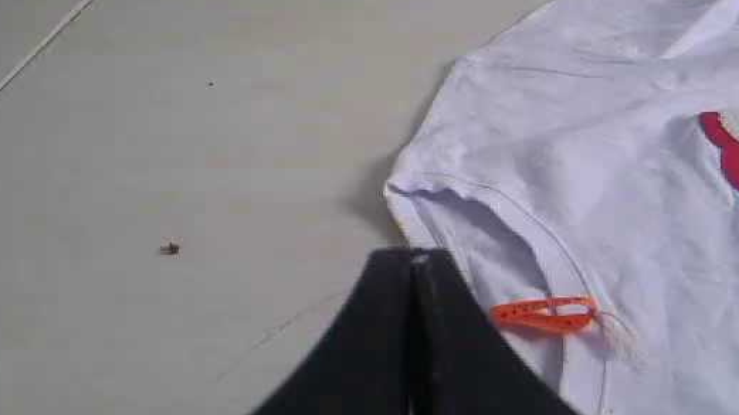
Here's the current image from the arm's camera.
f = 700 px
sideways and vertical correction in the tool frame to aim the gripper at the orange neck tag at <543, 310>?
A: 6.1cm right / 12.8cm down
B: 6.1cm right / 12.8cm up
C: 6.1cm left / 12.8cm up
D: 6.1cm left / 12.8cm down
A
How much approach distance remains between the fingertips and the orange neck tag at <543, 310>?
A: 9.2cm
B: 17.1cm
B
